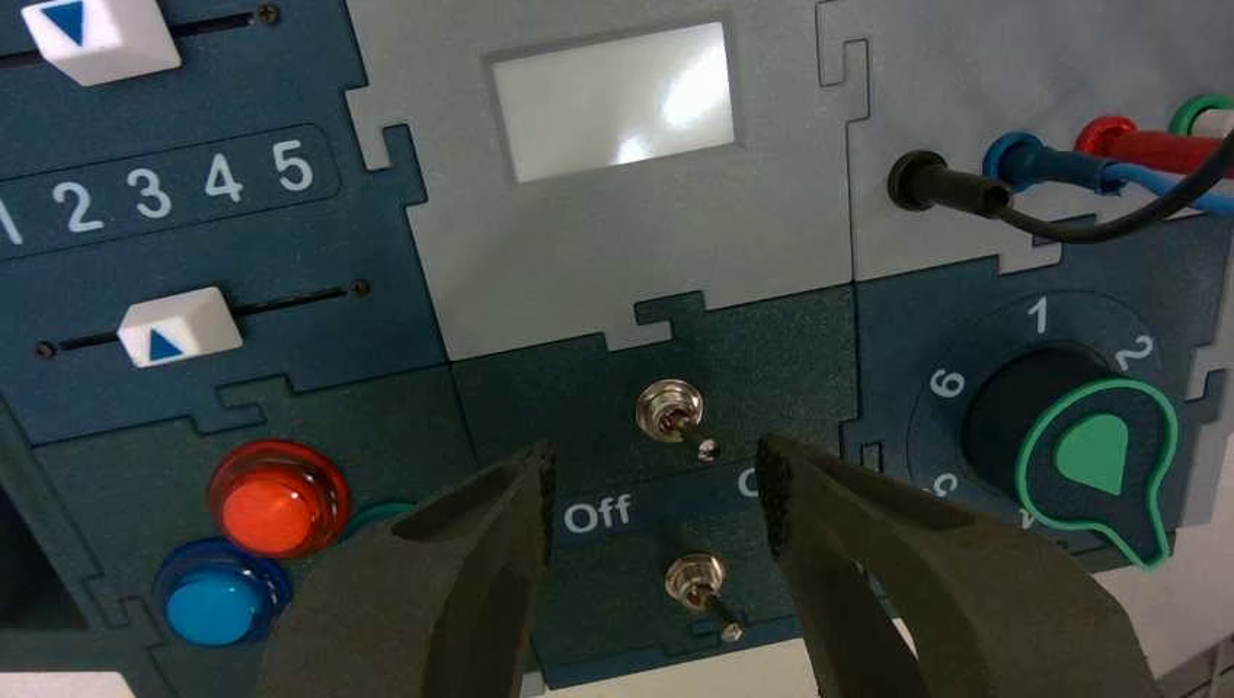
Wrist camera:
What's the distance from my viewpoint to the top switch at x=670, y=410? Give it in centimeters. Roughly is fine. Maybe 16 centimeters.
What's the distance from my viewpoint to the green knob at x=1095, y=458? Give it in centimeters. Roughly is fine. Maybe 15 centimeters.
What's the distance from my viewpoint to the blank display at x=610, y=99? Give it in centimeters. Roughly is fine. Maybe 14 centimeters.
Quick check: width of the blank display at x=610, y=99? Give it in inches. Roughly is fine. Something like 1 inch.
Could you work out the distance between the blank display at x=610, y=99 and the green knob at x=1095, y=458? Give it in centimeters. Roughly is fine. About 15 centimeters apart.
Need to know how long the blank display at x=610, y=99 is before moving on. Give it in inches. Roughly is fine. It measures roughly 2 inches.
